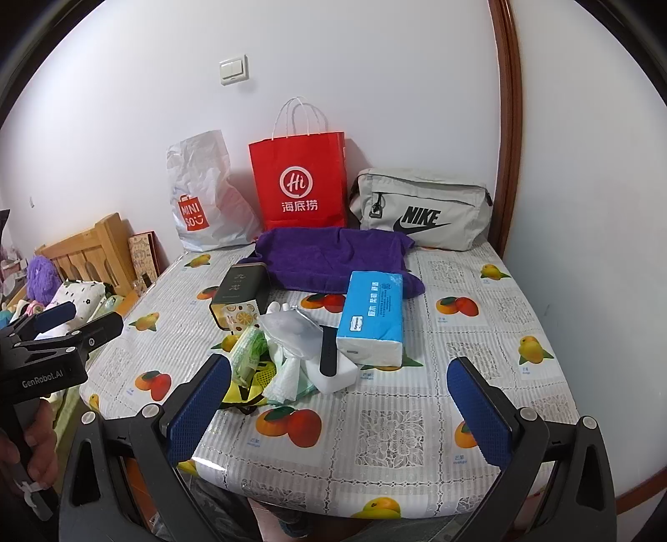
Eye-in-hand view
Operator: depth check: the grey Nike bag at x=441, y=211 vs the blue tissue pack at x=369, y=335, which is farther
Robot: The grey Nike bag.
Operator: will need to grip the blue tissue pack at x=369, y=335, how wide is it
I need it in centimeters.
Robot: 8.4 cm.
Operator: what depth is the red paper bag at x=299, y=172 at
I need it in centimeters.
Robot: 59.1 cm.
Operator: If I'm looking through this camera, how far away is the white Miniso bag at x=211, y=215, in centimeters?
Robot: 58.0 cm.
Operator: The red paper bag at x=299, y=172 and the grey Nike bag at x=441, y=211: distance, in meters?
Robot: 0.359 m.
